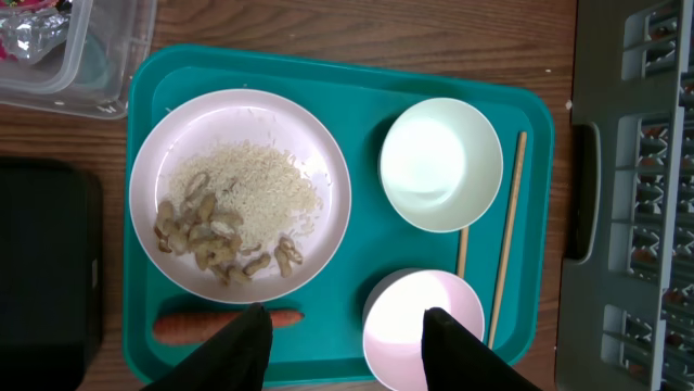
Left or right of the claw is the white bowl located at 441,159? Right, I think.
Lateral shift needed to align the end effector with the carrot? Estimate: 13.6 cm left.
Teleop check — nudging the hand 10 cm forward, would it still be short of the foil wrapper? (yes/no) yes
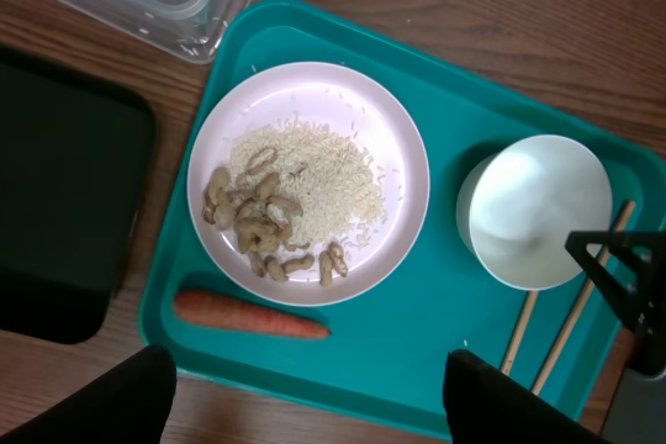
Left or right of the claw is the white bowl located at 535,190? Right, I think.
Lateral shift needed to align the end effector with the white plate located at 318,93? Estimate: 0.6 cm right.
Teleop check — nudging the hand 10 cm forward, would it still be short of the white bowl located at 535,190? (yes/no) yes
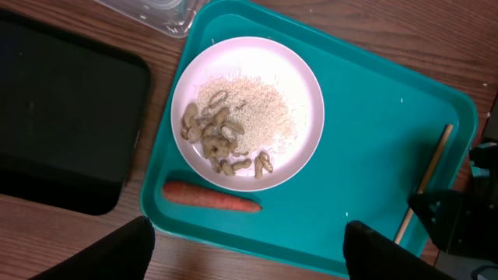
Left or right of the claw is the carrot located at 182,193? Left, I think.
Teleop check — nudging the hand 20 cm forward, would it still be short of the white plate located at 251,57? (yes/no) yes
